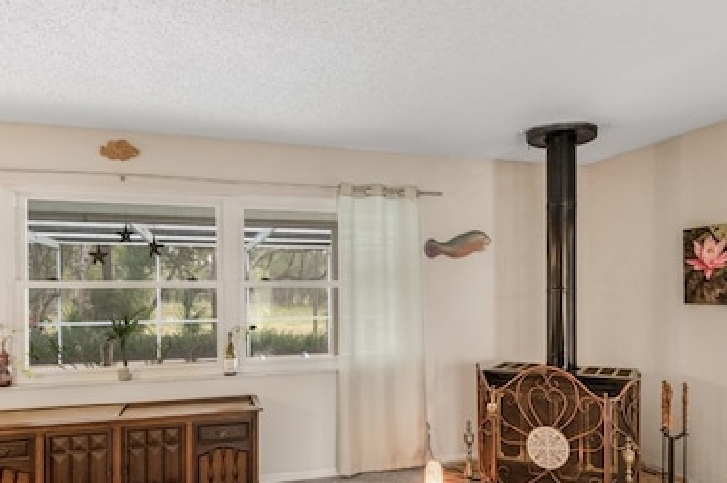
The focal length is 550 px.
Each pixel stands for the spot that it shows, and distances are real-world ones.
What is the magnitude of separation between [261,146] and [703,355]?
3.37m

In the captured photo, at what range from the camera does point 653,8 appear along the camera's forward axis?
2082 mm

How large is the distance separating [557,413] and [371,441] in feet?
4.76

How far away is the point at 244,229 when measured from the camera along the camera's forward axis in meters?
4.08

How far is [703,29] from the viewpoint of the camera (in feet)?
7.32

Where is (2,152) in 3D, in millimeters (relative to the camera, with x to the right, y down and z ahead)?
(-2247, -537, 3656)

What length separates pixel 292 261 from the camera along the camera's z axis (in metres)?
4.21

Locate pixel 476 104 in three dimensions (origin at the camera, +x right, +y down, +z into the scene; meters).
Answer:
(0.66, -0.77, 3.18)

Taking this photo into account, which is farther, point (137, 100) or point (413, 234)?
point (413, 234)

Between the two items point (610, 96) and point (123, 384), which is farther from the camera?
point (123, 384)

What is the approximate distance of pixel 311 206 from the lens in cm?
417

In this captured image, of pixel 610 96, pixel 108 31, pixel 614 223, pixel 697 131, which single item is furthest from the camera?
pixel 614 223

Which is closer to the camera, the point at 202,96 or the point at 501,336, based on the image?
the point at 202,96

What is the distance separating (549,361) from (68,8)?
3.06m

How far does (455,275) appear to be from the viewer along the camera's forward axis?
14.3 feet

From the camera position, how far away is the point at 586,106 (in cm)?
315

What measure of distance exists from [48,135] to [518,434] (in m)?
3.56

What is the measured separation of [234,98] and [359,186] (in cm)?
122

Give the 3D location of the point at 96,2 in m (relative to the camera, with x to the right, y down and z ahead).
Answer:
(-0.96, -0.86, 2.15)

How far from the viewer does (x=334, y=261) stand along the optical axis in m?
4.28

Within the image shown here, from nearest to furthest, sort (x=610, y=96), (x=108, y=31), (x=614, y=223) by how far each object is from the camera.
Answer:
(x=108, y=31)
(x=610, y=96)
(x=614, y=223)

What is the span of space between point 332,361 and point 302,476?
866 mm

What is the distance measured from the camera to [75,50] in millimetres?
2579
